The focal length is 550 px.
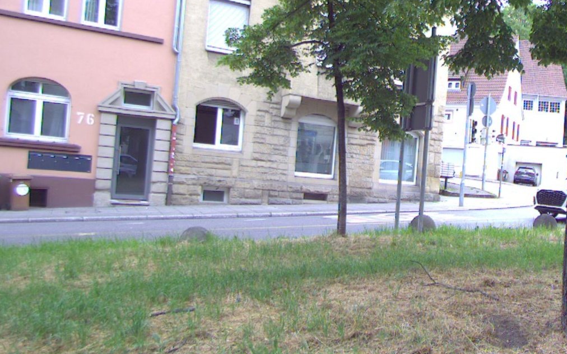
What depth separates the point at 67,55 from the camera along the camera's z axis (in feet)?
54.7

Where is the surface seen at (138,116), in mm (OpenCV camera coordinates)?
(-4241, -1759, 17573)

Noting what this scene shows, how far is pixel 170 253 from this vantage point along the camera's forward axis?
667 centimetres

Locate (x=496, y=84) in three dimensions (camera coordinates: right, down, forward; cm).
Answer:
(1824, -768, 4500)

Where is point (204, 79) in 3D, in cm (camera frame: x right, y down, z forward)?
(-236, -292, 1792)

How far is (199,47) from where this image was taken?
1783 cm

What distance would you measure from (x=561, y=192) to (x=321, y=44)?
503 centimetres

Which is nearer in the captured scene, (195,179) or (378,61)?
(378,61)

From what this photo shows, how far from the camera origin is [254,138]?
729 inches

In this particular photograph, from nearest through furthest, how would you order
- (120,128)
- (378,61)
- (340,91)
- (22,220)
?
1. (378,61)
2. (340,91)
3. (22,220)
4. (120,128)

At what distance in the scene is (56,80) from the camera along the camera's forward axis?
55.0 ft

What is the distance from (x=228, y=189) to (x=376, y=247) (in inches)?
448

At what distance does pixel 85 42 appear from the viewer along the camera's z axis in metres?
16.8

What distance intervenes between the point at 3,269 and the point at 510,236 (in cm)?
681

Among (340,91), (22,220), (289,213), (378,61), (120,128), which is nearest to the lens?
(378,61)

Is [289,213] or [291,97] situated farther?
[291,97]

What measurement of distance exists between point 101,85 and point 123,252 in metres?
10.8

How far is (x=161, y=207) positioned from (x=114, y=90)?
3.72 metres

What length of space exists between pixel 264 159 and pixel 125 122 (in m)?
4.31

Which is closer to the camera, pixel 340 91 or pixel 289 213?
pixel 340 91

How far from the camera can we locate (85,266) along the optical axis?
608 centimetres

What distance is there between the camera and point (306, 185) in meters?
19.0

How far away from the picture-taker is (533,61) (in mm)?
5841
